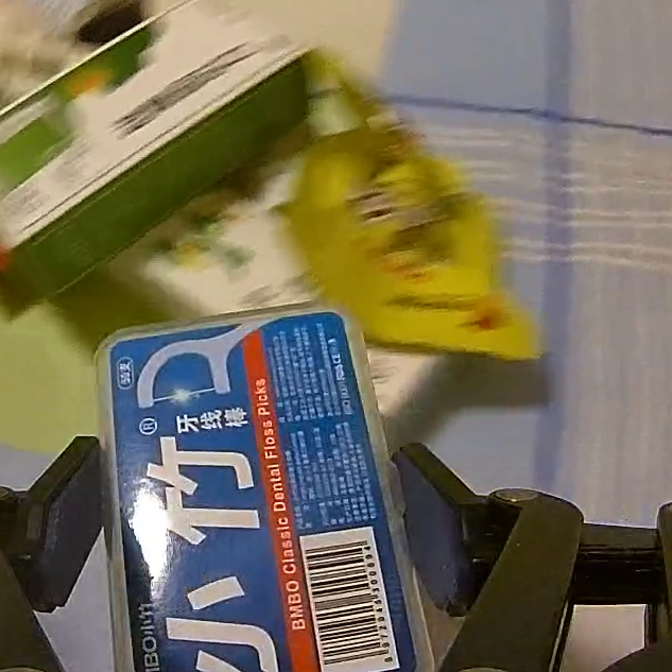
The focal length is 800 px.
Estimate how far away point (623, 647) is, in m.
0.168
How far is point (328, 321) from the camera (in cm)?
14.1
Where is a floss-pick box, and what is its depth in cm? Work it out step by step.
Location: (253, 489)
Endpoints: (113, 517), (386, 491)
Size in the image = √((386 - 113)² + (517 - 491)²) = 274 px
Real size ≈ 4.4 cm
Distance from the camera = focal length · real size / size in the image = 800 · 4.4 / 274 = 12.8 cm
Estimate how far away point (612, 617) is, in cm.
17.3
